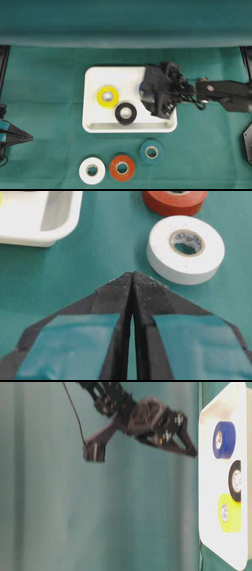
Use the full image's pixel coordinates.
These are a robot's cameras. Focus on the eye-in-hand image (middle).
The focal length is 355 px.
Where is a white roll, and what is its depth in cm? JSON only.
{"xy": [160, 251], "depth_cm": 26.5}
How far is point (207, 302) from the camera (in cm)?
26.6
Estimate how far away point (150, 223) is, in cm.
31.2
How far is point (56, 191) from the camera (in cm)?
31.2
